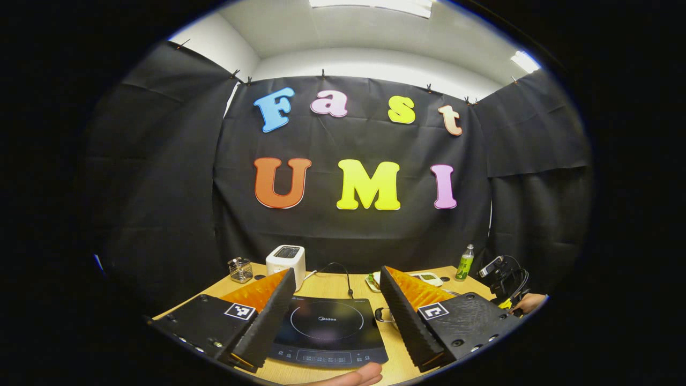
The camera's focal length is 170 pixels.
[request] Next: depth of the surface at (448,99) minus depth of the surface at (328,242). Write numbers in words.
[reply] Thirteen centimetres
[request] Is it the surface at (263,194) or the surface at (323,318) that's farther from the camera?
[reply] The surface at (263,194)
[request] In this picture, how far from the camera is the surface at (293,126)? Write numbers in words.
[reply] Eighty-seven centimetres
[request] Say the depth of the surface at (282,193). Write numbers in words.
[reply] Eighty-three centimetres
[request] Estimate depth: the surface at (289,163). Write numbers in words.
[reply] Eighty-five centimetres
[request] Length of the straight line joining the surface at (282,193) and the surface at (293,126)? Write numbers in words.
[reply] Forty-four centimetres
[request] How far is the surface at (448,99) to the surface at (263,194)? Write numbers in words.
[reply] One hundred fifty-three centimetres
